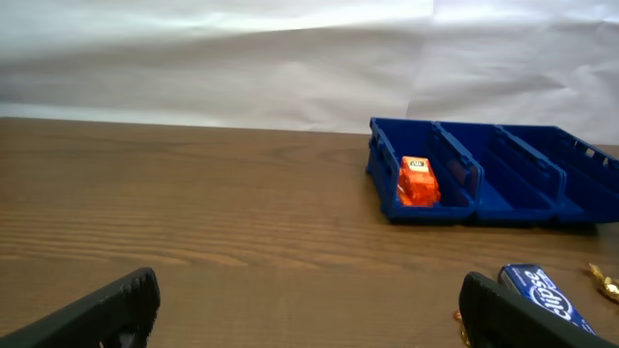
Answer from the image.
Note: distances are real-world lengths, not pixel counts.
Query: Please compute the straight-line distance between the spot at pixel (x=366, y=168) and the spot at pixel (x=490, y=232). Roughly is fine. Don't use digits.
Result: Twenty centimetres
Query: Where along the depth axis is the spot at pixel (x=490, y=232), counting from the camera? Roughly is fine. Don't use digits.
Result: Thirty-nine centimetres
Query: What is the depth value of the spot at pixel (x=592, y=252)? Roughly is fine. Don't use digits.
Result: Thirty-seven centimetres
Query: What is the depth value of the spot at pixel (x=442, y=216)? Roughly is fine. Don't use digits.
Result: Thirty-eight centimetres
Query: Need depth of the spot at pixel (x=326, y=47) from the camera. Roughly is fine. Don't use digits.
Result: Fifty-five centimetres
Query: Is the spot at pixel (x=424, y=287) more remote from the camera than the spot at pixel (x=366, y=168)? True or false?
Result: False
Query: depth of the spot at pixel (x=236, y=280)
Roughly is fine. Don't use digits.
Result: Thirty-one centimetres
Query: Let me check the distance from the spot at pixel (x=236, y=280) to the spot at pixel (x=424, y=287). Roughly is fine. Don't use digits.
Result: Nineteen centimetres
